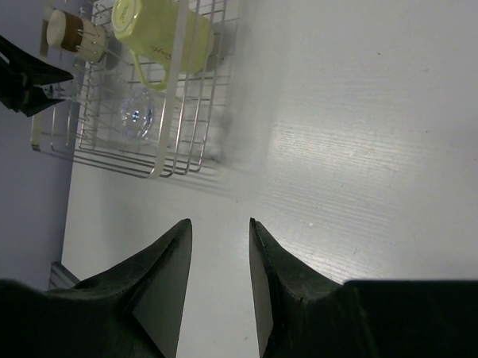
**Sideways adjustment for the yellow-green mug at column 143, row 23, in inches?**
Left by 3.8 in

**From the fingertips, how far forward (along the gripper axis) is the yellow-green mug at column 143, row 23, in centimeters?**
~28.8 cm

